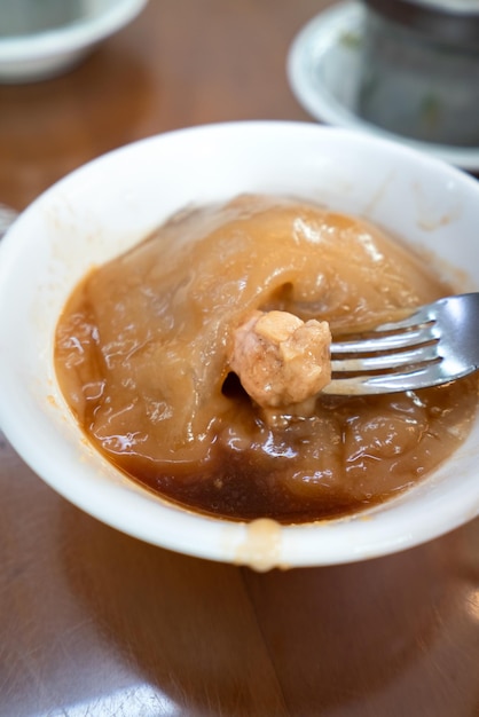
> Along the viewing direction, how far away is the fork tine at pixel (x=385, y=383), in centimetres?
I'd estimate 24.4 centimetres.
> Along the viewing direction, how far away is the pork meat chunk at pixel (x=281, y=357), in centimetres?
I'd estimate 22.9 centimetres.
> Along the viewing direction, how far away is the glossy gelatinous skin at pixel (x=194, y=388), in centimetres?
I'd estimate 24.3 centimetres.
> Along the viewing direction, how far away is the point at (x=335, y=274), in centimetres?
I'd estimate 26.4 centimetres.
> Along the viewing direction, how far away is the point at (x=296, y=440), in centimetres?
I'd estimate 24.3 centimetres.
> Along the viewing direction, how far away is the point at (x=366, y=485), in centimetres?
I'd estimate 23.4 centimetres.
